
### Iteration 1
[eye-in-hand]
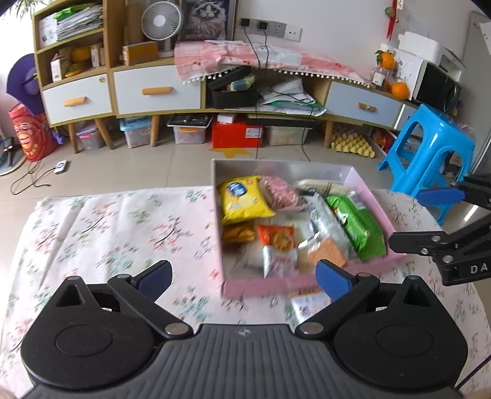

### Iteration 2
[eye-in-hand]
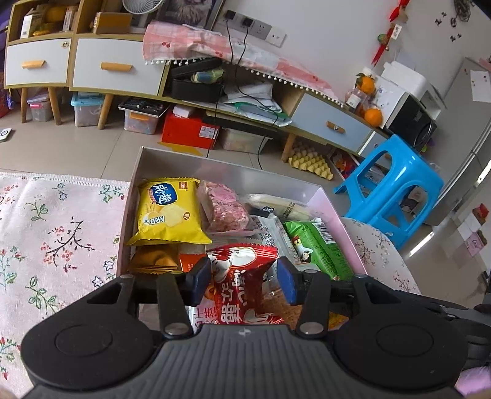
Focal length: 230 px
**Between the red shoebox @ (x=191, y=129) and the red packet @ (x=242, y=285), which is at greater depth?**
the red shoebox

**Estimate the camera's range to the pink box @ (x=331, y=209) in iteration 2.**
~29.8 cm

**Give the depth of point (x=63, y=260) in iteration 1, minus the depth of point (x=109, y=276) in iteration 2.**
7.0 cm

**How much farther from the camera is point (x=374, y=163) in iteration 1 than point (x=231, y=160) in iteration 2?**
15.9 cm

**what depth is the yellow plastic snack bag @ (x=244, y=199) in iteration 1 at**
~27.9 cm

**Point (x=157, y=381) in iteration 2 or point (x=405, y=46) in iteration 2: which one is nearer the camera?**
point (x=157, y=381) in iteration 2

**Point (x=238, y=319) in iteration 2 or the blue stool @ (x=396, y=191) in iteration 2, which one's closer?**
point (x=238, y=319) in iteration 2

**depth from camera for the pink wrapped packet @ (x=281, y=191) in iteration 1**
~30.9 cm

